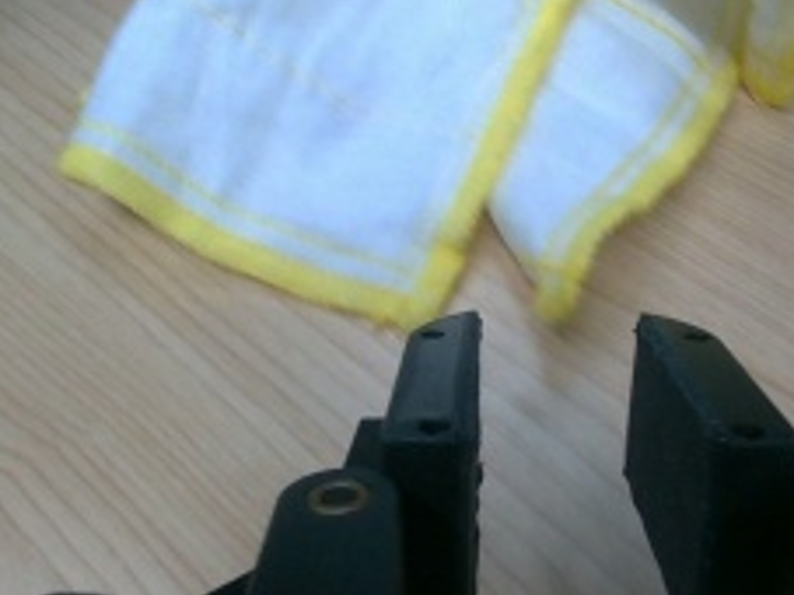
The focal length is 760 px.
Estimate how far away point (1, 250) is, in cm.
17.1
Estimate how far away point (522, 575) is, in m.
0.133
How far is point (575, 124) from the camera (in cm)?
17.9
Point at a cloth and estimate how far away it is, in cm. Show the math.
Pixel: (372, 78)
Endpoints: (78, 126), (715, 126)
Span in the image = 715 − 78 = 637 px
Physical span ≈ 14.6 cm
Distance = focal length × physical span ÷ span in the image = 760 × 14.6 ÷ 637 = 17.4 cm
